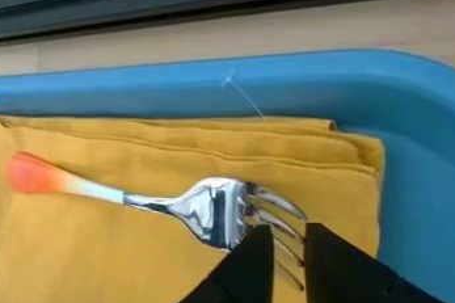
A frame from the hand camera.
> Scanning the image from right to left, would you reach the fork at (165,200) after or before the gripper?
after
> If I pad the canvas so the yellow-orange napkin at (87,259) ends up centred, which side needs the extra padding, left or right?
left
